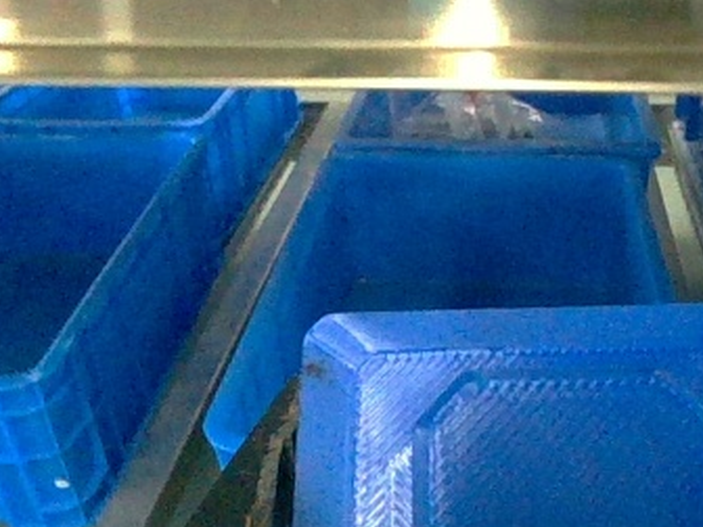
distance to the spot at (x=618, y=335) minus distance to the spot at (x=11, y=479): -595 mm.
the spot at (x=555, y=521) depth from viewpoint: 73 mm.
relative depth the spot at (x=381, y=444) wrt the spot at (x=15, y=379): -536 mm.
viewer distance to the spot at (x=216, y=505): 70 mm.
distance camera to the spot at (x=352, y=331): 80 mm.
